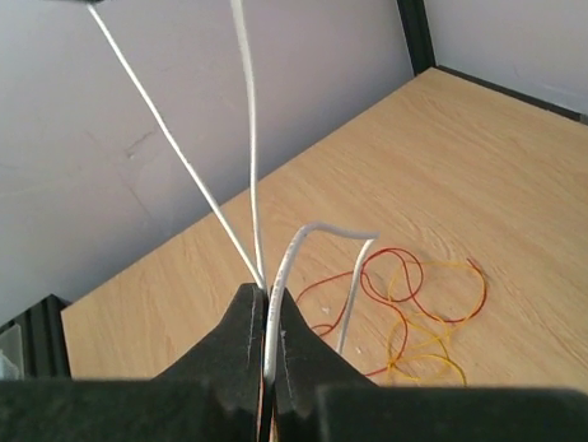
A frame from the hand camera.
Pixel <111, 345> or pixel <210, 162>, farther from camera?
Pixel <210, 162>.
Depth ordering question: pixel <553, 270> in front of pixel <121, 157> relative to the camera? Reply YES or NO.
YES.
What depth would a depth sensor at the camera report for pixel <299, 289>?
About 596 mm.
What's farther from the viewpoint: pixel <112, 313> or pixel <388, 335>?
Pixel <112, 313>.
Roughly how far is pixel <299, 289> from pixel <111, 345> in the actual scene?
About 267 mm.
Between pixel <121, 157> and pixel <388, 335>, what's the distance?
About 465 mm.
